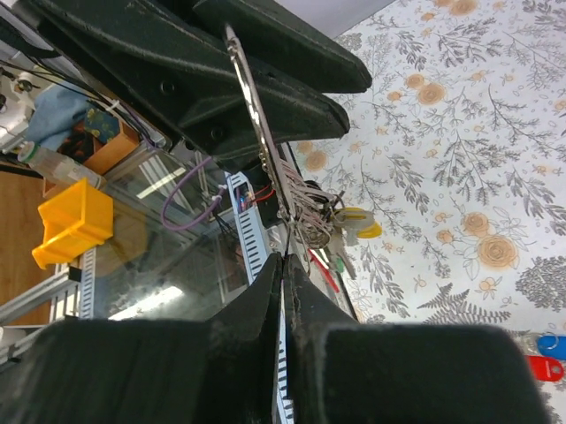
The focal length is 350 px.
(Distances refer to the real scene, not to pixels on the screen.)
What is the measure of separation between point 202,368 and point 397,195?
0.479 m

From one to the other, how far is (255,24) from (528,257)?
39.4 centimetres

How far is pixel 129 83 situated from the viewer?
142 millimetres

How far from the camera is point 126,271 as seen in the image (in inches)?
25.98

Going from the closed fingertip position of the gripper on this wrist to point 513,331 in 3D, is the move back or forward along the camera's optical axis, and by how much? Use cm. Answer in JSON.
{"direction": "forward", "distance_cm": 21.0}

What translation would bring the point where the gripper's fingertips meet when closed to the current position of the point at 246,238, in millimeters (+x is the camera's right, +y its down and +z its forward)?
(-64, 19, 415)

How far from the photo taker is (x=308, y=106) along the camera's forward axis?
11.8 centimetres

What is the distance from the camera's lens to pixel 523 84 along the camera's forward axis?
46.6 cm

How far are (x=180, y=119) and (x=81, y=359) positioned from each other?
14.1cm

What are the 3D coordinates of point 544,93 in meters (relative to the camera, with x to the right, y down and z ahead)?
(0.339, -0.162, 0.450)

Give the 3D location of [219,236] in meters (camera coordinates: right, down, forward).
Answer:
(-0.114, 0.035, 0.595)

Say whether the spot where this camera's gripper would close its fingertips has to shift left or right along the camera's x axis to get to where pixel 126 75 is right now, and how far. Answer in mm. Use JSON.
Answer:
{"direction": "left", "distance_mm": 64}

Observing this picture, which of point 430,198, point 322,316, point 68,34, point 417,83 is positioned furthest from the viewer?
point 417,83

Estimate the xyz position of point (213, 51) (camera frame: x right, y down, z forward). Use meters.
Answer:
(-0.025, -0.058, 0.121)

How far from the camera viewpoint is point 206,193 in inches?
25.66

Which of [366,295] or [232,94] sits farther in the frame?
[366,295]

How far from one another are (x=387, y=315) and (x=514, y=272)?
148mm

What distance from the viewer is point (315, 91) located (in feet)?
0.403

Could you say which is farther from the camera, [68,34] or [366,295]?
[366,295]

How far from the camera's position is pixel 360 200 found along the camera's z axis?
0.502 m

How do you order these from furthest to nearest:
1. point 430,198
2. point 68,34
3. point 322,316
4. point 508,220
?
point 430,198 > point 508,220 > point 68,34 > point 322,316

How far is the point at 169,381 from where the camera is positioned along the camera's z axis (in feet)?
0.102

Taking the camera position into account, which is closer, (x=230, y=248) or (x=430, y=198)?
(x=430, y=198)

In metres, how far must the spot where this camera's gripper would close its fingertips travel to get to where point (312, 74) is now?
0.077

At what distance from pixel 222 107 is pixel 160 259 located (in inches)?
21.46

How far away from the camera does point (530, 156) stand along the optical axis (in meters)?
0.425

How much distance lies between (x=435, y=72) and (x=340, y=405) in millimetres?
607
